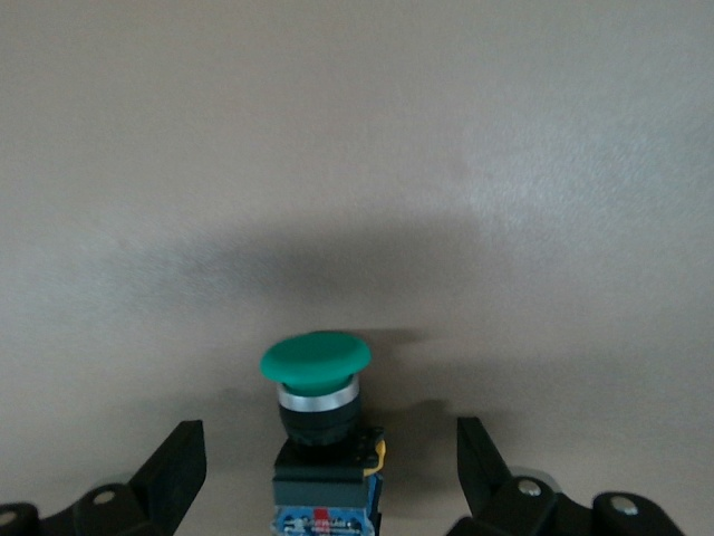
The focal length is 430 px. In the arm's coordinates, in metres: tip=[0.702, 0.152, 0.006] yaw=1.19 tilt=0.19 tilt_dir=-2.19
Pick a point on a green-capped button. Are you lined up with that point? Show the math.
Green-capped button: pixel (316, 363)
Where the gripper would land: (331, 427)
Offset right in the image ≈ 0.000 m
Offset up in the image ≈ 0.030 m
Image right, in the arm's axes = (cos(yaw), sin(yaw)) = (cos(1.19), sin(1.19)) = (0.372, 0.928)
Image up, in the arm's axes = (-sin(yaw), cos(yaw)) = (-0.928, 0.372)
Move = offset right × image right + offset up × image up = 0.000 × (0.372, 0.928) + 0.030 × (-0.928, 0.372) = (-0.028, 0.011) m
New position = tip + move = (0.702, 0.152) + (-0.028, 0.011) = (0.674, 0.163) m
Distance to move = √((-0.028)² + 0.011²) = 0.030 m
Lined up (within 0.02 m)? 0.030 ≥ 0.02, so no
